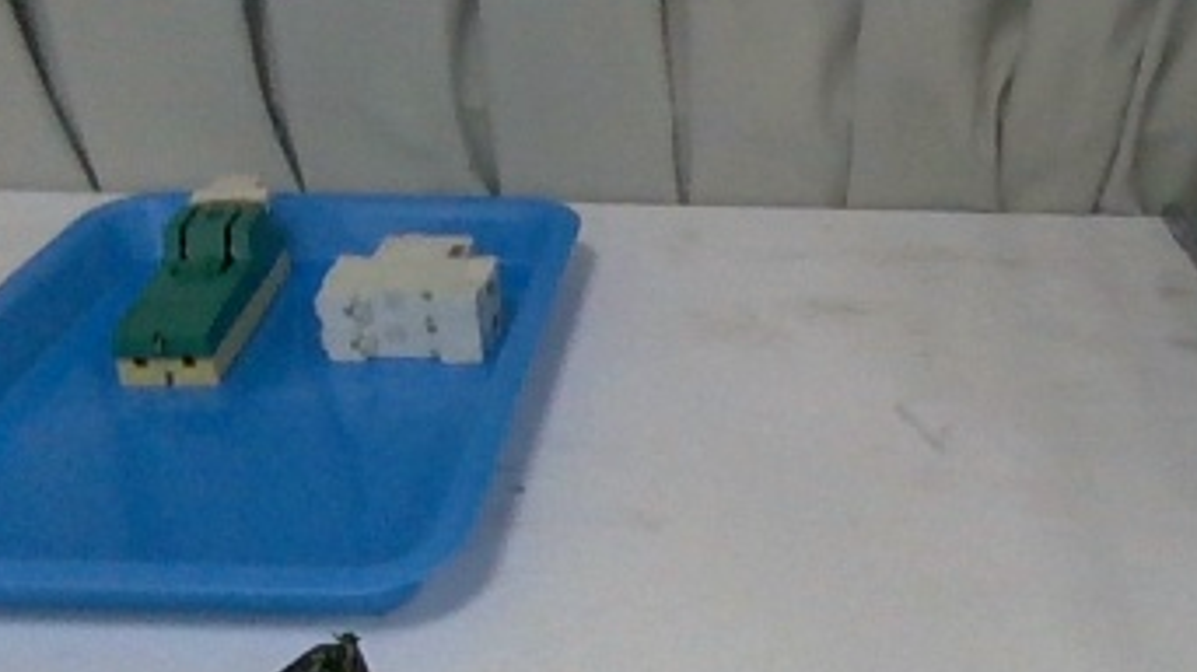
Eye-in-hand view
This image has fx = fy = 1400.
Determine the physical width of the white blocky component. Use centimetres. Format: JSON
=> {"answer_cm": 8}
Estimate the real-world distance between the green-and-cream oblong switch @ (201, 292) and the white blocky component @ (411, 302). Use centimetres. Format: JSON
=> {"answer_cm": 10}
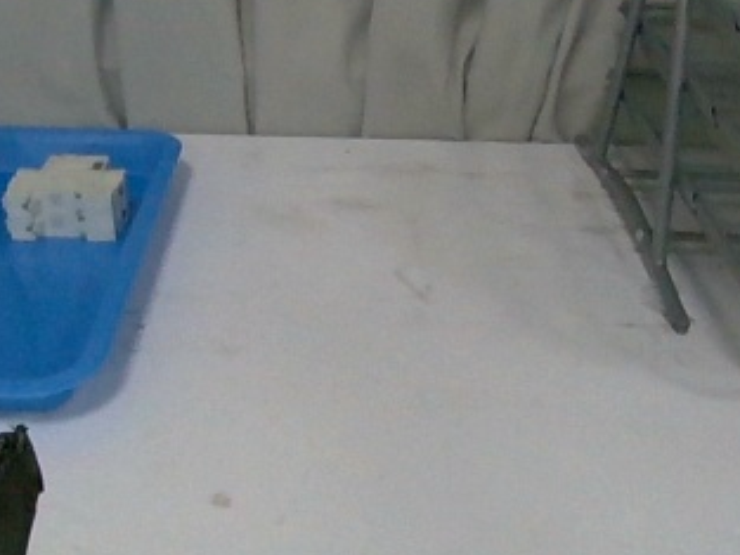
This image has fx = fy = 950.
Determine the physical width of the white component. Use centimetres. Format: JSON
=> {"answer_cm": 8}
